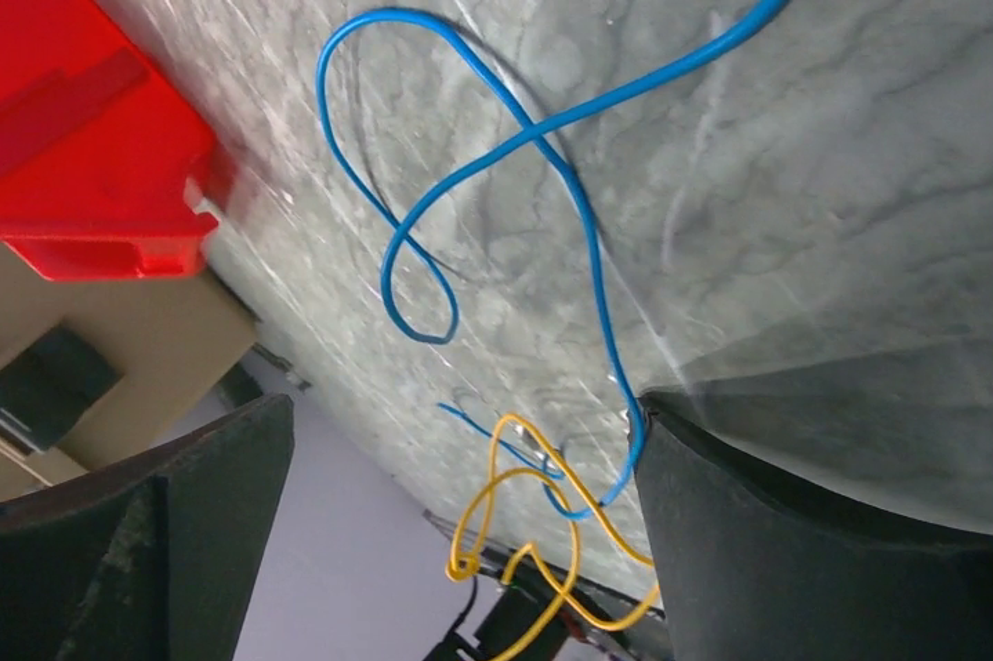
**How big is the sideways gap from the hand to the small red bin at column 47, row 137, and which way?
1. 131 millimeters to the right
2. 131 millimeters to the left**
2

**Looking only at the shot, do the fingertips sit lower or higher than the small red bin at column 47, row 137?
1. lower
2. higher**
1

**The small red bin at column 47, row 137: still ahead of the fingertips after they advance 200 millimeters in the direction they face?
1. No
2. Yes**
1

